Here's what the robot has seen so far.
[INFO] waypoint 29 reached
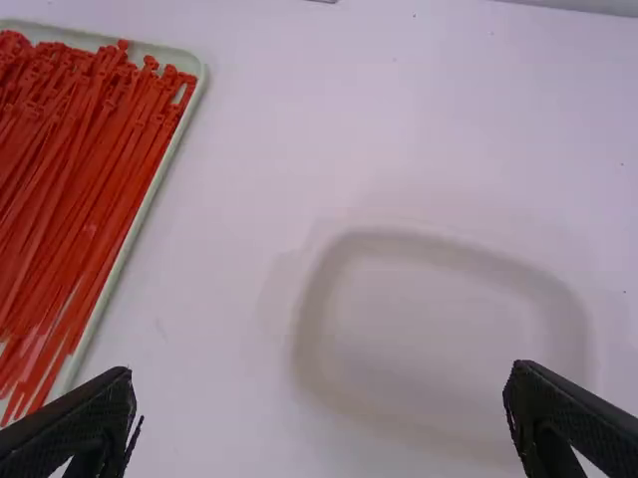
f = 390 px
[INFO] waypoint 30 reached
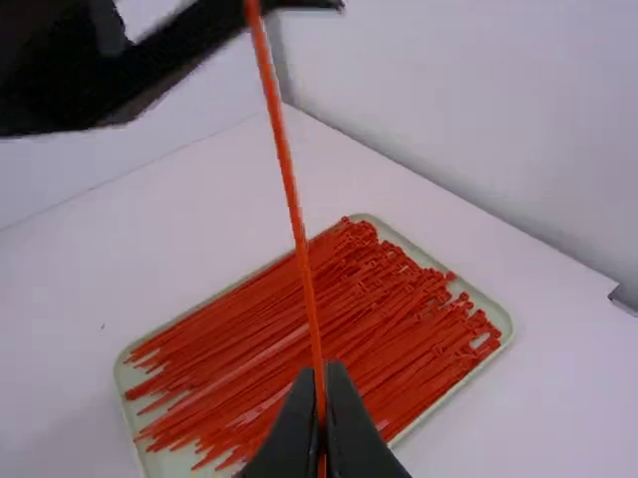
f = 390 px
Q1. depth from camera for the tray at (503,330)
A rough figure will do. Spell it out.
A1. forty centimetres

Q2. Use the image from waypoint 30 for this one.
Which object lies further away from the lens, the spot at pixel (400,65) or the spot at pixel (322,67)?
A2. the spot at pixel (322,67)

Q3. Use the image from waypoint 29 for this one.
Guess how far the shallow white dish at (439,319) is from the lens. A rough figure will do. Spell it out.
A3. twenty-nine centimetres

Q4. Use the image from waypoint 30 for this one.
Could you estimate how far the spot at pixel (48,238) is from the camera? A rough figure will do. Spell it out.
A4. sixty-three centimetres

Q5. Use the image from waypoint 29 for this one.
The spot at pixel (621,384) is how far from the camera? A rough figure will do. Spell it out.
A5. twenty-six centimetres

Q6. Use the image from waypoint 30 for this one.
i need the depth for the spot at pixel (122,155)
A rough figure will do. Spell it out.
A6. seventy-two centimetres

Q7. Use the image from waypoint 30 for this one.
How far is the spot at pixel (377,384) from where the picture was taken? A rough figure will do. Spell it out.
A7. thirty-eight centimetres

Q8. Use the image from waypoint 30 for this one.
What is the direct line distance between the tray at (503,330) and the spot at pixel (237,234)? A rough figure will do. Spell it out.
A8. thirty-seven centimetres

